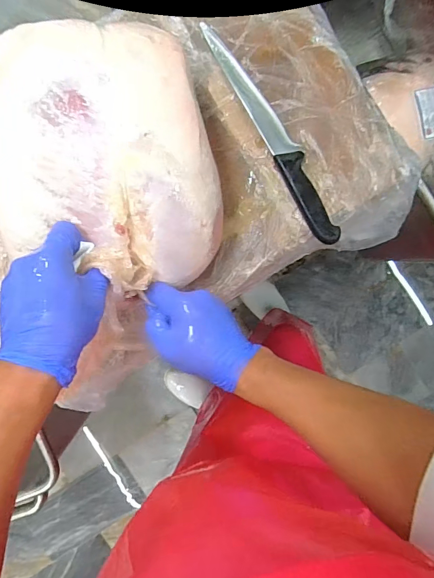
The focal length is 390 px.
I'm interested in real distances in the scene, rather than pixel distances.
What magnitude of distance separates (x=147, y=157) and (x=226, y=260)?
20.0 cm

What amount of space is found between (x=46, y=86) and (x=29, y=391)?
275 millimetres

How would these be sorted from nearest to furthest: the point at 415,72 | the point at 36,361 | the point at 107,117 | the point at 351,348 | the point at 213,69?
the point at 36,361 < the point at 107,117 < the point at 213,69 < the point at 415,72 < the point at 351,348

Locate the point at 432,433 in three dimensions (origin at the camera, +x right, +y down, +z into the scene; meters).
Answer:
(0.166, 0.112, 0.300)

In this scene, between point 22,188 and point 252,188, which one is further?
point 252,188

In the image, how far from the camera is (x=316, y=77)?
51.5 centimetres

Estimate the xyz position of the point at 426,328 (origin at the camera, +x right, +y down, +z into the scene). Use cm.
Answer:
(68.1, 12.9, 126.0)

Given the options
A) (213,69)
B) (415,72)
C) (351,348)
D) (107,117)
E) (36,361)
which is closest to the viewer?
(36,361)

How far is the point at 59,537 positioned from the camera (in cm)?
129.0

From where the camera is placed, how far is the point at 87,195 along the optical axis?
365 millimetres

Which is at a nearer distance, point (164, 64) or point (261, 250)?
point (164, 64)

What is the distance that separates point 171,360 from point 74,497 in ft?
3.851

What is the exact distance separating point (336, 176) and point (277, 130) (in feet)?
0.327

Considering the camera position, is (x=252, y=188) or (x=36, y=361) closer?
(x=36, y=361)

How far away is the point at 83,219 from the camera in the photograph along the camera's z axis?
37.2 cm

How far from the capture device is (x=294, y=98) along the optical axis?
0.522 m

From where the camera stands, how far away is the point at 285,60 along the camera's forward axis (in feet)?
1.697

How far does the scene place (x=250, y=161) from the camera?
0.529 meters

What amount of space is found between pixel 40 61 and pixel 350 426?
0.432 m

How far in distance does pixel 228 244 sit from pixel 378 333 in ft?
3.017

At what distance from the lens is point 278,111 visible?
0.526m

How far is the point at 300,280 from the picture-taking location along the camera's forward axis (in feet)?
4.198

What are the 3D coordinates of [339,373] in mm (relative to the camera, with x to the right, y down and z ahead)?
(403, 279, 1274)
